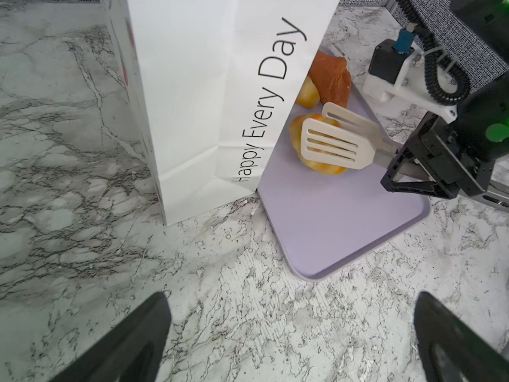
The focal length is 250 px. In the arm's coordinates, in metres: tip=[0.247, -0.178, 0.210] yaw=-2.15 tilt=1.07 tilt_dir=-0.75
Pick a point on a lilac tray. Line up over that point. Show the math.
Lilac tray: at (340, 220)
Going straight down, the gripper lands at: (226, 327)
Gap right in the picture ~ 0.141 m
Gap up in the picture ~ 0.121 m
Picture right, in the arm's axes = (cos(yaw), sin(yaw)) = (cos(-2.15), sin(-2.15)) = (-0.547, -0.837)
Picture up, in the arm's axes = (-sin(yaw), cos(yaw)) = (0.837, -0.547)
Move = gap right * picture right + gap up * picture up = 0.141 * (-0.547, -0.837) + 0.121 * (0.837, -0.547) = (0.024, -0.184) m
New position = tip + move = (0.247, -0.178) + (0.024, -0.184) = (0.271, -0.362) m
Length of the move = sqrt(0.024**2 + (-0.184)**2) = 0.186 m
Lined up already (within 0.02 m)? 0.186 >= 0.02, so no
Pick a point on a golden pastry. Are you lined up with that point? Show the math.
Golden pastry: at (307, 96)
Going straight down, the gripper lands at: (226, 327)
Gap right in the picture ~ 0.091 m
Gap up in the picture ~ 0.309 m
Picture right, in the arm's axes = (cos(yaw), sin(yaw)) = (cos(-2.15), sin(-2.15)) = (-0.547, -0.837)
Picture up, in the arm's axes = (-sin(yaw), cos(yaw)) = (0.837, -0.547)
Move = gap right * picture right + gap up * picture up = 0.091 * (-0.547, -0.837) + 0.309 * (0.837, -0.547) = (0.209, -0.245) m
New position = tip + move = (0.247, -0.178) + (0.209, -0.245) = (0.456, -0.423) m
Length of the move = sqrt(0.209**2 + (-0.245)**2) = 0.322 m
Lined up (within 0.02 m)? 0.322 >= 0.02, so no
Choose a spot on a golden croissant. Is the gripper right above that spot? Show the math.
Golden croissant: at (316, 166)
Going straight down, the gripper lands at: (226, 327)
Gap right in the picture ~ 0.091 m
Gap up in the picture ~ 0.169 m
Picture right, in the arm's axes = (cos(yaw), sin(yaw)) = (cos(-2.15), sin(-2.15)) = (-0.547, -0.837)
Picture up, in the arm's axes = (-sin(yaw), cos(yaw)) = (0.837, -0.547)
Move = gap right * picture right + gap up * picture up = 0.091 * (-0.547, -0.837) + 0.169 * (0.837, -0.547) = (0.092, -0.169) m
New position = tip + move = (0.247, -0.178) + (0.092, -0.169) = (0.339, -0.347) m
Length of the move = sqrt(0.092**2 + (-0.169)**2) = 0.192 m
Lined up (within 0.02 m)? 0.192 >= 0.02, so no
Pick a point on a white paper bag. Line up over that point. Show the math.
White paper bag: at (215, 49)
Going straight down, the gripper lands at: (226, 327)
Gap right in the picture ~ -0.044 m
Gap up in the picture ~ 0.115 m
Picture right, in the arm's axes = (cos(yaw), sin(yaw)) = (cos(-2.15), sin(-2.15)) = (-0.547, -0.837)
Picture up, in the arm's axes = (-sin(yaw), cos(yaw)) = (0.837, -0.547)
Move = gap right * picture right + gap up * picture up = -0.044 * (-0.547, -0.837) + 0.115 * (0.837, -0.547) = (0.120, -0.026) m
New position = tip + move = (0.247, -0.178) + (0.120, -0.026) = (0.367, -0.204) m
Length of the move = sqrt(0.120**2 + (-0.026)**2) = 0.123 m
Lined up already (within 0.02 m)? 0.123 >= 0.02, so no
